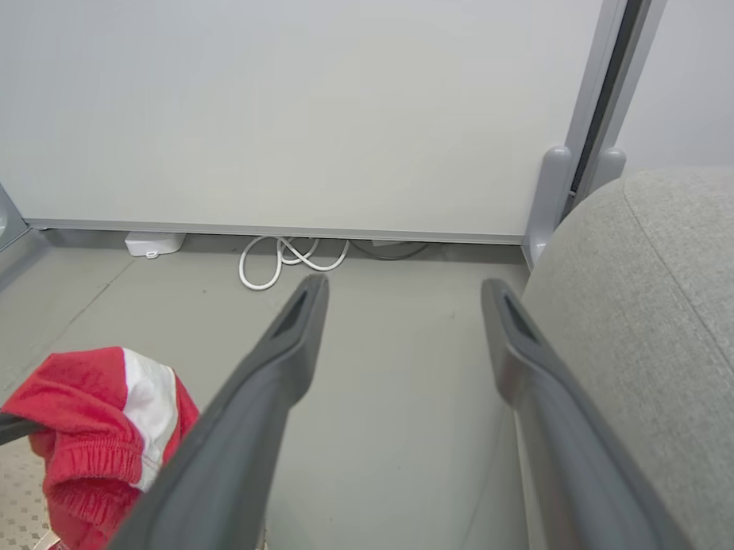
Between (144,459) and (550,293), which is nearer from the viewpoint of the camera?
(144,459)

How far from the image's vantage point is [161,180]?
0.663 m

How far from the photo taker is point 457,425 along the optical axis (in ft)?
1.594

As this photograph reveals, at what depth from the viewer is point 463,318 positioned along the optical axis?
2.024 ft

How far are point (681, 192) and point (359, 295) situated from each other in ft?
1.626

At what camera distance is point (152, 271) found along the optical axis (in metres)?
0.748

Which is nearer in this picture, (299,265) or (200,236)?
(299,265)

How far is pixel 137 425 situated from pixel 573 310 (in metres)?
0.278

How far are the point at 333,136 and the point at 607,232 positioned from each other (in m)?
0.426

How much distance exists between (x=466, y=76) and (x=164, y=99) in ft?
1.397

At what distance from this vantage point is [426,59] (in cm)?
48.7

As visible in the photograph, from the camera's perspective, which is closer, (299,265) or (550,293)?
(550,293)

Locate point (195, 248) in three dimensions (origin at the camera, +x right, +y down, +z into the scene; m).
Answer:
(-0.334, -0.052, 0.796)

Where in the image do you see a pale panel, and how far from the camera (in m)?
(259,103), 0.557 m

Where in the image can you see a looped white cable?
[283,258]

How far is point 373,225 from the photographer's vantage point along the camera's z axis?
66.7 centimetres

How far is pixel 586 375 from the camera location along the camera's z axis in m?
0.219

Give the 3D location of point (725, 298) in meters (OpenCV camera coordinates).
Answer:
(0.171, 0.012, 0.166)

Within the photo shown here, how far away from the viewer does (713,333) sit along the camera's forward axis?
0.158 metres
